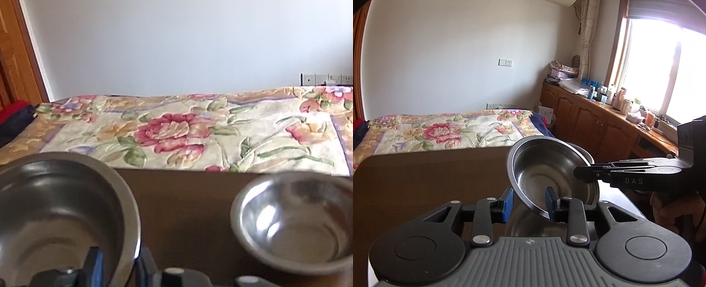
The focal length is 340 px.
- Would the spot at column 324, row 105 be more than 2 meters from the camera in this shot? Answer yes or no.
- no
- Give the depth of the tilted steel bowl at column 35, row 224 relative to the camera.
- 0.18 meters
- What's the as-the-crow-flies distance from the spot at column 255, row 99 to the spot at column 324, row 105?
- 0.27 meters
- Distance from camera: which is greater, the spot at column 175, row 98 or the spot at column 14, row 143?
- the spot at column 175, row 98
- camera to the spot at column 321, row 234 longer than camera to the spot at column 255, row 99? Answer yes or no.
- no
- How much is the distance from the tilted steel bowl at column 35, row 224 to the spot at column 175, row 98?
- 1.26 meters
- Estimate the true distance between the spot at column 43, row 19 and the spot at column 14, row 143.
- 1.41 meters
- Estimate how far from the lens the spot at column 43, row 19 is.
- 2.18 meters
